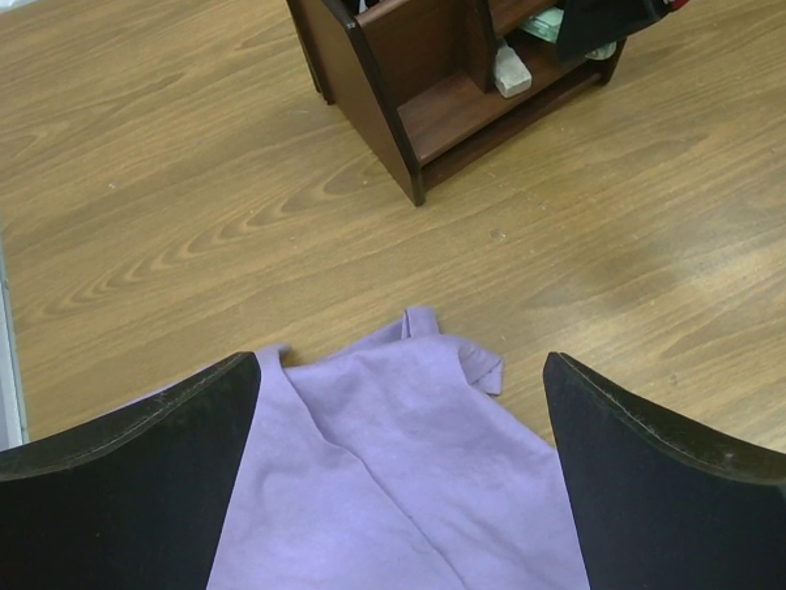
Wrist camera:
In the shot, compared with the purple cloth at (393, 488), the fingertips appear higher.
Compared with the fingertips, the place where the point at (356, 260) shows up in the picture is higher.
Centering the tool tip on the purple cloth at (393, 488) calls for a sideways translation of 0.011 meters to the left.
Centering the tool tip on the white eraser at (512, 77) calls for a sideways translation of 0.067 meters to the right.
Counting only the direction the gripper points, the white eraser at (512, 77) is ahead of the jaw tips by 0.250 meters.
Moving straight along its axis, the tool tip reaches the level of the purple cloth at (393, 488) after 0.031 meters.
